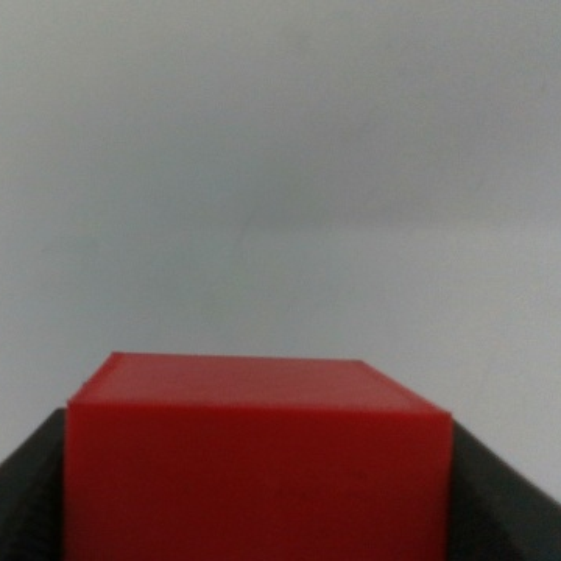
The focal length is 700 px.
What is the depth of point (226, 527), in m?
0.098
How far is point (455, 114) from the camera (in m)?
0.245
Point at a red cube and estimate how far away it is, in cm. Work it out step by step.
Pixel: (243, 458)
Endpoints: (64, 457), (451, 457)
Size in the image = 451 − 64 = 387 px
Real size ≈ 5.3 cm
Distance from the camera = focal length × real size / size in the image = 700 × 5.3 / 387 = 9.6 cm
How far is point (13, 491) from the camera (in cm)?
8.7
